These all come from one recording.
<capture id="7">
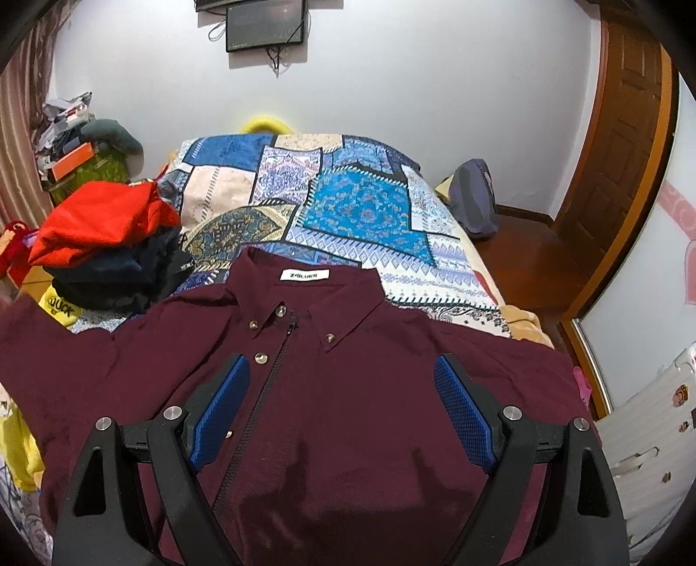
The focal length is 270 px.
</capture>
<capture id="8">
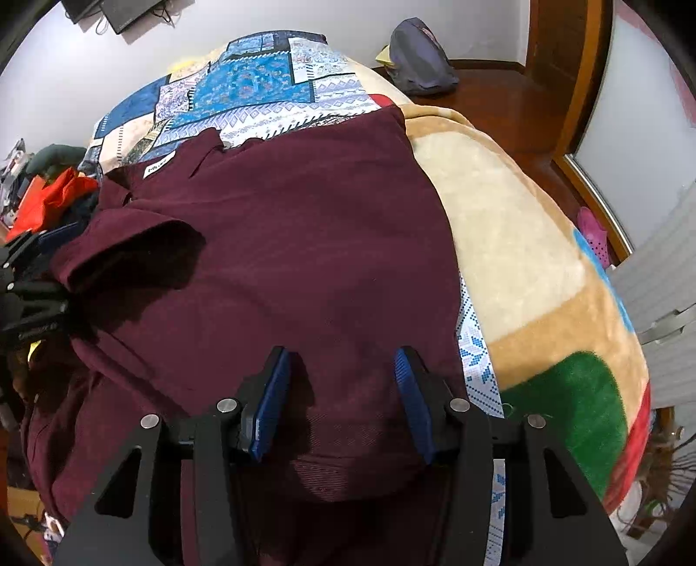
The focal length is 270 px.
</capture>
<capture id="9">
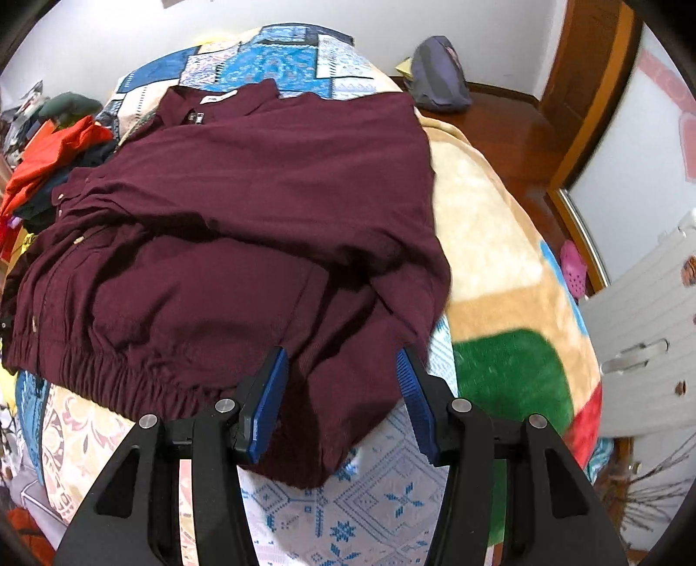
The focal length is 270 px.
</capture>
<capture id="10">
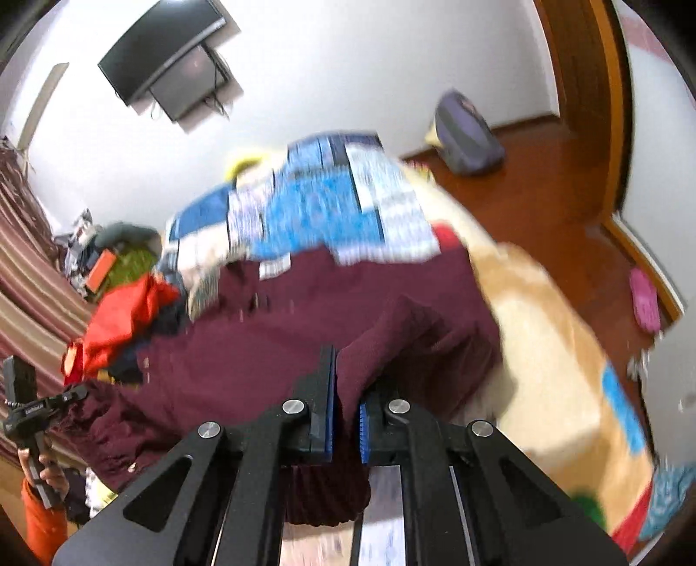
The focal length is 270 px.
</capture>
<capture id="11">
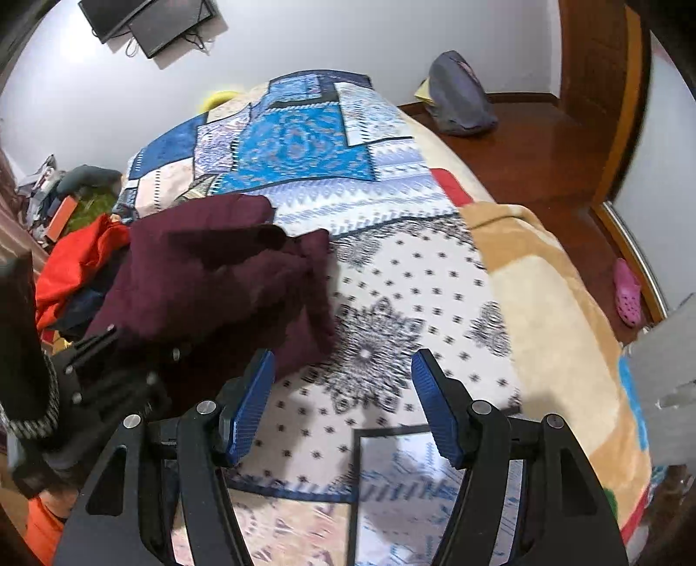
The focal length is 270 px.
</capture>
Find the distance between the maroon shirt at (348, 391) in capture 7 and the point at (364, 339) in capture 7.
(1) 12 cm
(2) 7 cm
2

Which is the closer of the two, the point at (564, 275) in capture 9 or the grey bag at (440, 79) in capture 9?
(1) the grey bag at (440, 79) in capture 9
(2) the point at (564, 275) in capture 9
2

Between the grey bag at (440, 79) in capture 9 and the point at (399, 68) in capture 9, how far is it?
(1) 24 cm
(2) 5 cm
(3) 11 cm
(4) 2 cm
1

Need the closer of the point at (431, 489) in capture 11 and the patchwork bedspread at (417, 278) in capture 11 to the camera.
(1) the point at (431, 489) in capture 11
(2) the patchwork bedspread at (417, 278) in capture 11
1

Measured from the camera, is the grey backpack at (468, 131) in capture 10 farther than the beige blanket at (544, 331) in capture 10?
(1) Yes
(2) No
1

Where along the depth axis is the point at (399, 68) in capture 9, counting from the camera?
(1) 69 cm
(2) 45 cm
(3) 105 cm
3

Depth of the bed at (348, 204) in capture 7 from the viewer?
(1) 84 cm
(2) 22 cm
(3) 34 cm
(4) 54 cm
4

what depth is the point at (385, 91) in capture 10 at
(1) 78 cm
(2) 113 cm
2

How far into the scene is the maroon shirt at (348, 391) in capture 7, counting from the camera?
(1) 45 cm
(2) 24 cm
2

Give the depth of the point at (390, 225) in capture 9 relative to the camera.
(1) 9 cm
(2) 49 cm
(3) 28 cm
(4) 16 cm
4

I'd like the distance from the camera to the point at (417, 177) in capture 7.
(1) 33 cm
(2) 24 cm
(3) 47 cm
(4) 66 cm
4

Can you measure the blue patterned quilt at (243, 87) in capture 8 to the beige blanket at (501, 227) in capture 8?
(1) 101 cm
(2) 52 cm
2

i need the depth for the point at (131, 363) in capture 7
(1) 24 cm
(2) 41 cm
1

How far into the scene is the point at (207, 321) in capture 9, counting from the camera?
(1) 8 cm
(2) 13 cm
2

